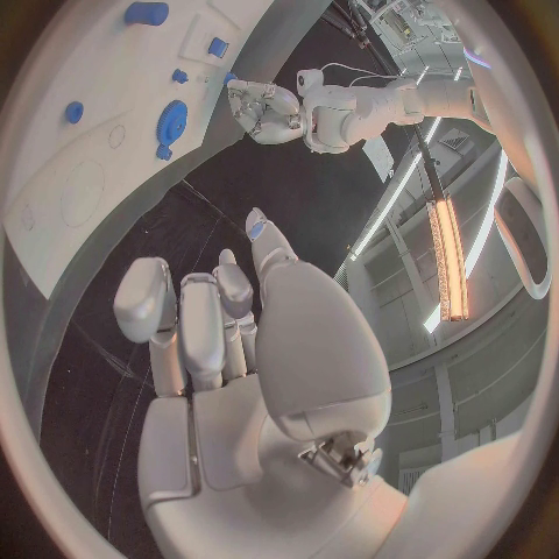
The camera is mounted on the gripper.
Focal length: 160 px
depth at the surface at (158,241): 66.1 centimeters.
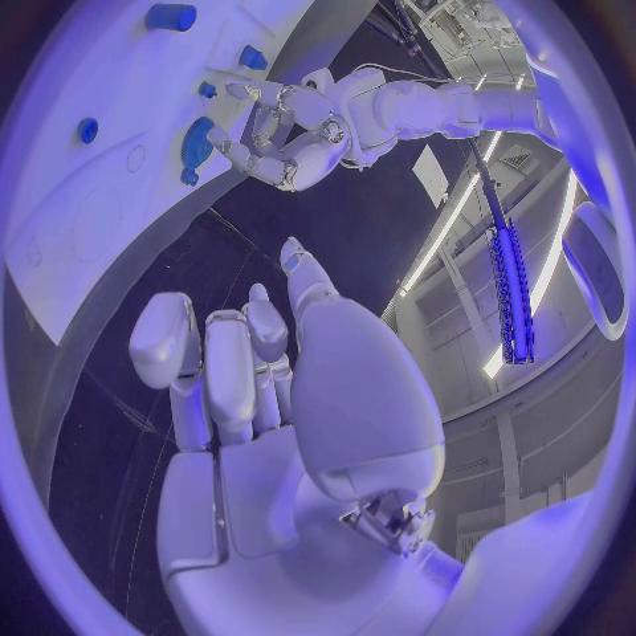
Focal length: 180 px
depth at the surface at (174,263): 64.2 centimeters.
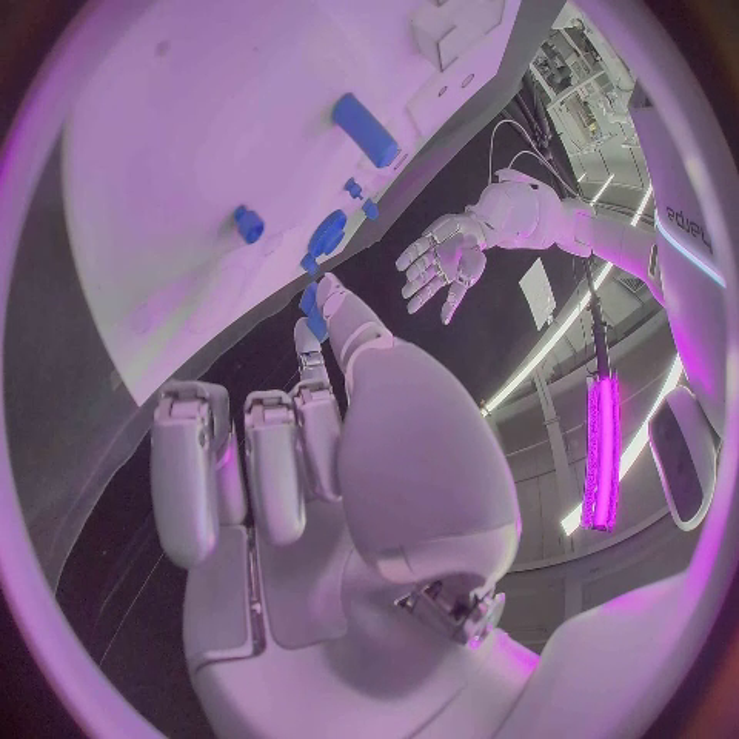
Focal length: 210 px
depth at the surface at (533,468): 213.9 centimeters.
